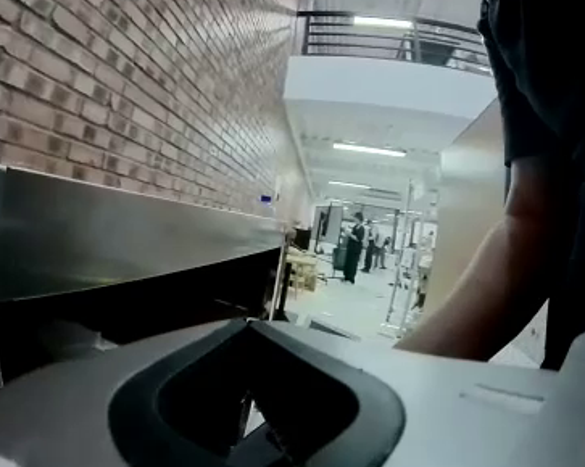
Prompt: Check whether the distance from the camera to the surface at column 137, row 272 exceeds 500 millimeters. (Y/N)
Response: N

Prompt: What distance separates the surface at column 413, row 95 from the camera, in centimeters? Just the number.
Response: 238.9

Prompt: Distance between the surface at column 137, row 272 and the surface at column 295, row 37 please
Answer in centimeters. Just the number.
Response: 362.0

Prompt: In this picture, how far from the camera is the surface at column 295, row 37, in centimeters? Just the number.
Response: 266.5

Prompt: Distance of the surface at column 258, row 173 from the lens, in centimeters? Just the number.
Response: 216.1

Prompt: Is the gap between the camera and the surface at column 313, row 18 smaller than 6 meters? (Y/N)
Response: Y

